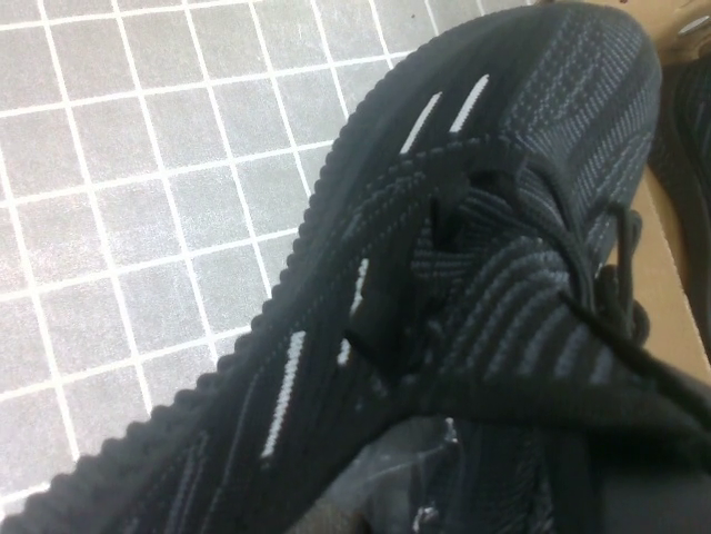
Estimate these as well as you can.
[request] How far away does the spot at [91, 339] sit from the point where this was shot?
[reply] 35.0 cm
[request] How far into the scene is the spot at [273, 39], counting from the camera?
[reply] 41.5 cm
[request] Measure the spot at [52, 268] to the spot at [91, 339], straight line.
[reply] 4.2 cm
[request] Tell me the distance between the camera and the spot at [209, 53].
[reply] 40.0 cm
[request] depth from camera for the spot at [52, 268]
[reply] 35.1 cm
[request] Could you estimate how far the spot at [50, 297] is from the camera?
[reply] 34.8 cm
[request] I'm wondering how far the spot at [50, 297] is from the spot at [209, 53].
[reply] 16.8 cm
